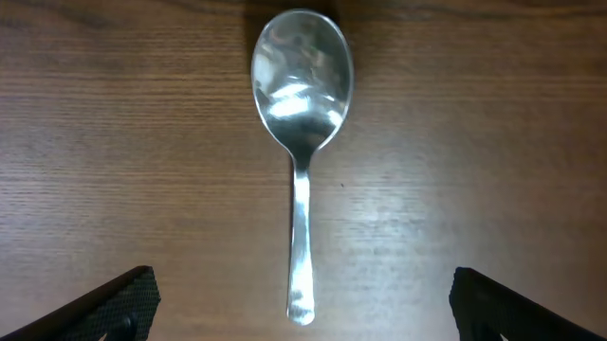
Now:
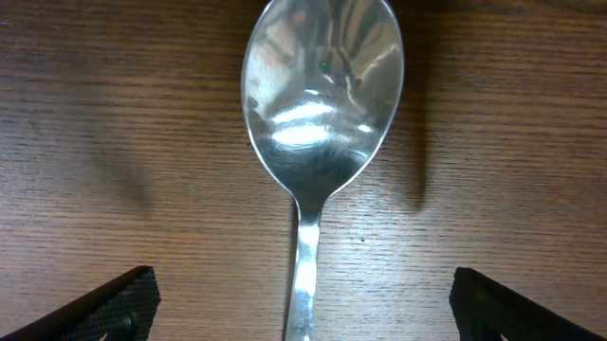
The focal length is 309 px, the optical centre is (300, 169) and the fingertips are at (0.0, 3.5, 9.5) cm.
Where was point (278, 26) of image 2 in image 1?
[269, 44]
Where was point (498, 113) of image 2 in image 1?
[429, 87]
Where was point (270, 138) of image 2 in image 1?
[271, 109]
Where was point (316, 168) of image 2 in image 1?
[302, 130]
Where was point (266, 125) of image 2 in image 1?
[268, 99]
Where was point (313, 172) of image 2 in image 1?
[302, 134]
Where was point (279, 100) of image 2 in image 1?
[275, 83]
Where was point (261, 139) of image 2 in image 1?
[265, 110]
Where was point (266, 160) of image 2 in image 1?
[269, 127]
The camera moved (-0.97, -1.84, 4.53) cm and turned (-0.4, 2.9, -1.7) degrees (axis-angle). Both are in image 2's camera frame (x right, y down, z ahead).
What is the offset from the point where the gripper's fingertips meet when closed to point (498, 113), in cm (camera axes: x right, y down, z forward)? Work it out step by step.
Same point in image 1: (429, 87)
Lens distortion: small
Without the rotation = (429, 87) rotated by (0.4, -2.9, 1.7) degrees = (414, 90)
Parallax in x = 414 - 498 = -84 px
Pixels from centre = 414 - 300 = 114 px
Depth = (focal length × move right - pixels from centre × move ahead) / parallax = (309 × (-0.97) - 114 × 4.53) / (-84) = (-299.73 - 516.42) / (-84) = -816.15 / (-84) = 9.7 cm
Right of the camera = (x - centre x) × depth / focal length = (498 - 300) × 9.7 / 309 = 6.2 cm
Down from the camera = (y - centre y) × depth / focal length = (113 - 169) × 9.7 / 309 = -1.8 cm
Offset = (right, down, depth) - fingertips = (6.2, -1.8, 9.7) - (0.0, 3.5, 9.5) = (6.2, -5.3, 0.2) cm
Between the fingers? no
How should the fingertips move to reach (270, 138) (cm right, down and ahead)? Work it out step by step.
Same point in image 1: (271, 109)
Lens distortion: small
Without the rotation = (271, 109) rotated by (0.4, -2.9, 1.7) degrees = (257, 105)
Parallax in y = 105 - 138 = -33 px
Pixels from centre = 105 - 169 = -64 px
Depth = (focal length × move down - pixels from centre × move ahead) / parallax = (309 × (-1.84) - (-64) × 4.53) / (-33) = (-568.56 - (-289.92)) / (-33) = -278.64 / (-33) = 8.4 cm
Right of the camera = (x - centre x) × depth / focal length = (270 - 300) × 8.4 / 309 = -0.8 cm
Down from the camera = (y - centre y) × depth / focal length = (138 - 169) × 8.4 / 309 = -0.8 cm
Offset = (right, down, depth) - fingertips = (-0.8, -0.8, 8.4) - (0.0, 3.5, 9.5) = (-0.8, -4.3, -1.1) cm
Between the fingers? no
